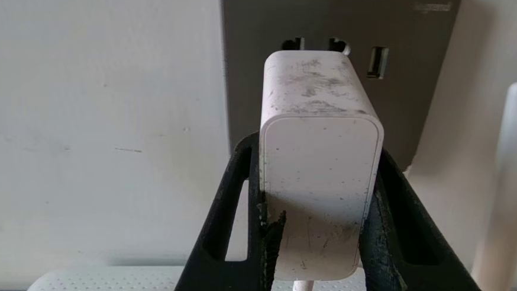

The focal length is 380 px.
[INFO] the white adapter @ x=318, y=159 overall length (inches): 3
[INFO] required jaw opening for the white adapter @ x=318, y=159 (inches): 1
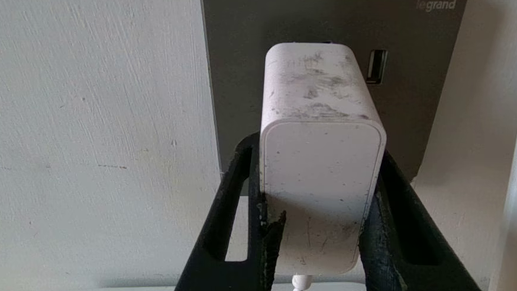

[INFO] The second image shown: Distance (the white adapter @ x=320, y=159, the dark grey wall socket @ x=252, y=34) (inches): 2
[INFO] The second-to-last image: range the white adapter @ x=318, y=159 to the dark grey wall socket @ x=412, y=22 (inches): 3
